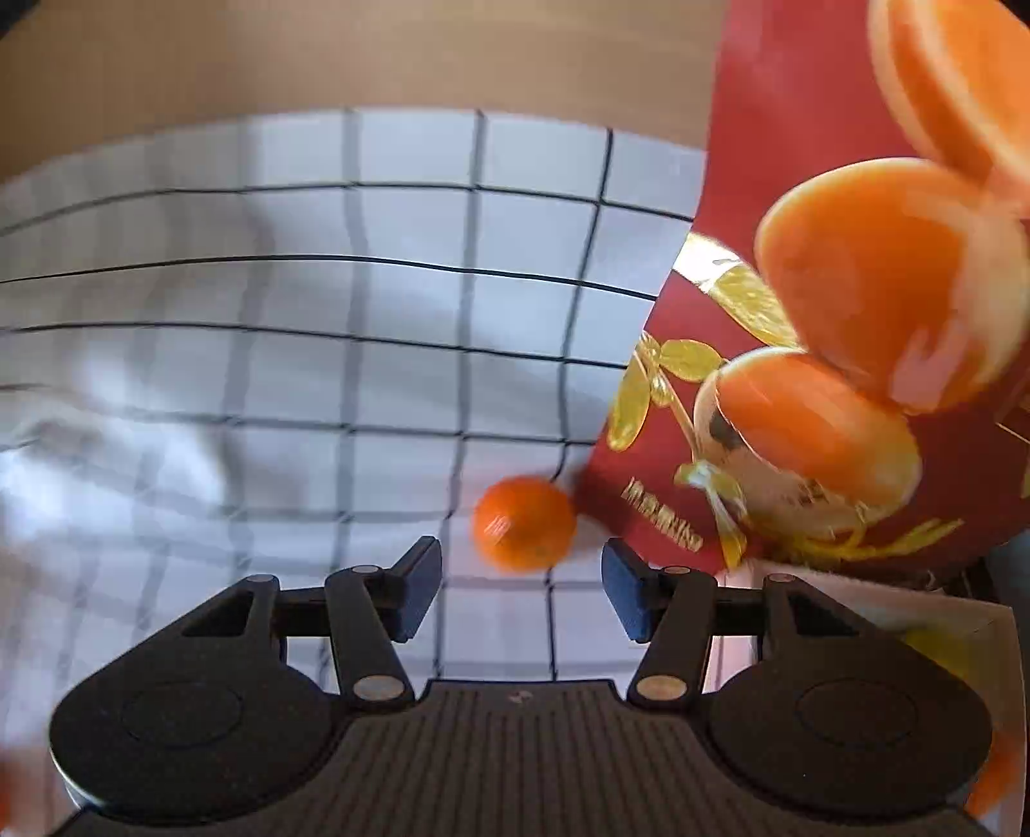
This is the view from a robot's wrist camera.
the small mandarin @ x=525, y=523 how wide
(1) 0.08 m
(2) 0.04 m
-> (2) 0.04 m
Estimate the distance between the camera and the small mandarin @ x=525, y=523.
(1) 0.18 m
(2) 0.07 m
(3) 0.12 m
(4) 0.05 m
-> (1) 0.18 m
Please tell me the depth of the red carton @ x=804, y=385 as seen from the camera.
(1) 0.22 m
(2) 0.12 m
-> (2) 0.12 m
